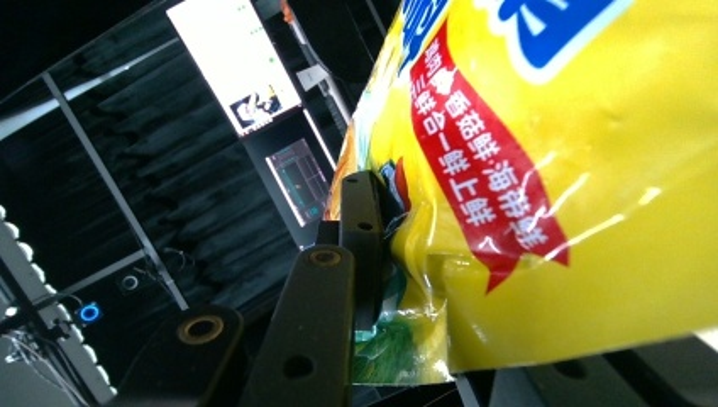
point (34, 243) distance from lens: 322 centimetres
point (39, 144) to point (49, 21) straight line: 238 centimetres
Euclidean distance point (190, 280) to point (102, 55): 213 centimetres
depth reading for point (87, 229): 321 centimetres
straight-line distance point (34, 243) to point (87, 229): 49 centimetres
